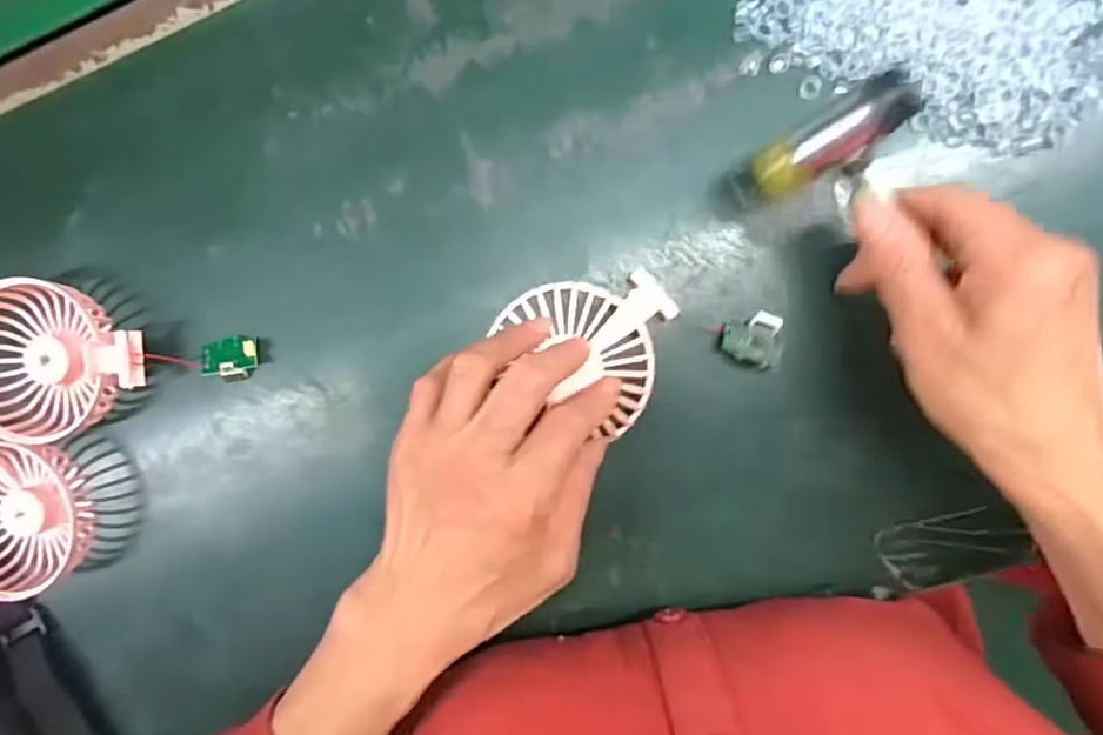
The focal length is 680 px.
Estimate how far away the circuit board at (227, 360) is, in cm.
37.7
